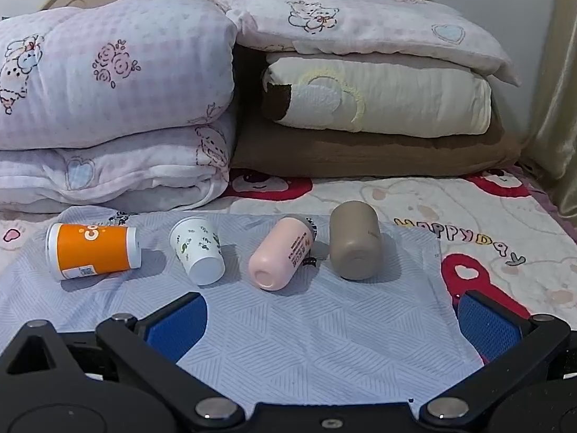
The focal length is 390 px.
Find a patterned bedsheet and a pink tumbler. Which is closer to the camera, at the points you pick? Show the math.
Patterned bedsheet: pixel (504, 248), depth ~ 69.2 cm
Pink tumbler: pixel (288, 243), depth ~ 53.1 cm
Compare the depths: 53.1 < 69.2
Closer: pink tumbler
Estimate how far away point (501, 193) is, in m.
0.841
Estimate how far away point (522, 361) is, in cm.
6.9
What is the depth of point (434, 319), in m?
0.510
